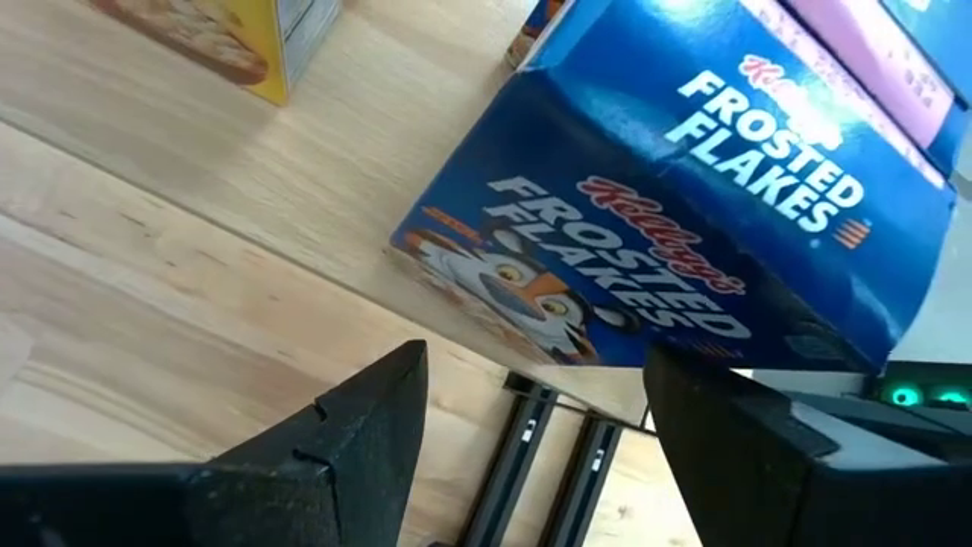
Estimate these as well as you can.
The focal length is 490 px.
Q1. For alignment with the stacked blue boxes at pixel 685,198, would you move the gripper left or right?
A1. Right.

